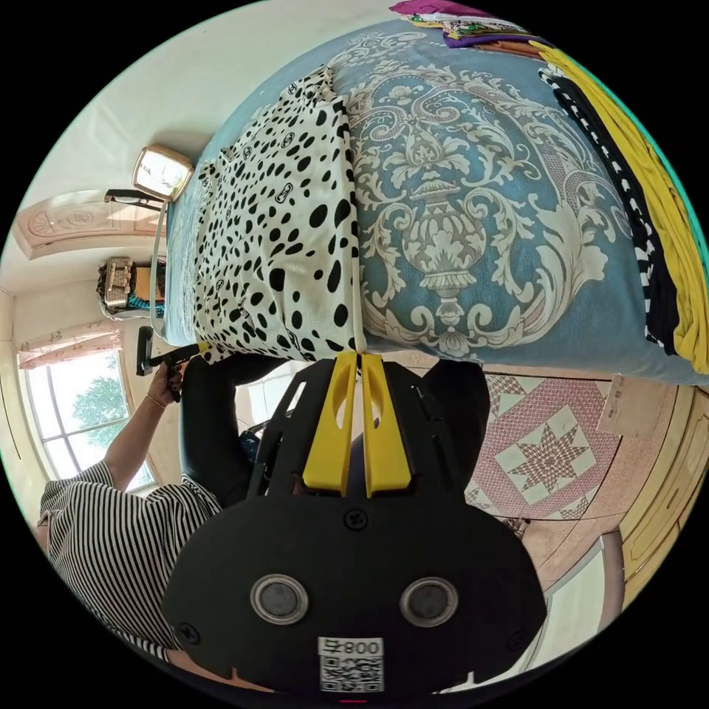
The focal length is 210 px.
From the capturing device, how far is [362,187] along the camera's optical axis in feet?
0.750

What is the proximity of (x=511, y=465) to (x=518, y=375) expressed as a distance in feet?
1.447

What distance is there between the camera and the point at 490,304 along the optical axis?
0.174 metres

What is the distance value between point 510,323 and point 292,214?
1.185ft

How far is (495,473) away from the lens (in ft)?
2.586

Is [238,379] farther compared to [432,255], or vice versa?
[238,379]

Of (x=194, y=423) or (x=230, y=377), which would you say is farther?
(x=230, y=377)

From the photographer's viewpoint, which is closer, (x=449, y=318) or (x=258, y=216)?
(x=449, y=318)

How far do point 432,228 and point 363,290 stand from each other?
0.353 feet

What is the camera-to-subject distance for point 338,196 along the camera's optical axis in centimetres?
23.1

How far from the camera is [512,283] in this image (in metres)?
0.156

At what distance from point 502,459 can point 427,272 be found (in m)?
0.999

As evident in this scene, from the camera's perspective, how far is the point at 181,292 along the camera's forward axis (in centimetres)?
81.2

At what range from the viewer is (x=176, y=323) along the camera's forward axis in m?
0.916

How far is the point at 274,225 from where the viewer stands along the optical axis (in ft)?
1.054

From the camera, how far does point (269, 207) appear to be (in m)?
0.333

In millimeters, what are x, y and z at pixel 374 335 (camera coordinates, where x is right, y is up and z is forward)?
(22, 31, 259)

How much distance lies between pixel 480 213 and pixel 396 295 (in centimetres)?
13.2

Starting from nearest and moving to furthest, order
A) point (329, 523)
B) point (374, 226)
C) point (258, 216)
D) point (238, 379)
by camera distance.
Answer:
1. point (329, 523)
2. point (374, 226)
3. point (258, 216)
4. point (238, 379)

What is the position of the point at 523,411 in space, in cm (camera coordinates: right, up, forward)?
(71.2, -21.9, 69.5)

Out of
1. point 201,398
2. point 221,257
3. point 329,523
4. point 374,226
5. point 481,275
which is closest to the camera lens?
point 329,523

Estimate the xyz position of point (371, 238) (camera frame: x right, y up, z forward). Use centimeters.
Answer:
(1.8, 15.2, 23.2)

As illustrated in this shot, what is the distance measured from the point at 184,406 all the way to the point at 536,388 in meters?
1.325
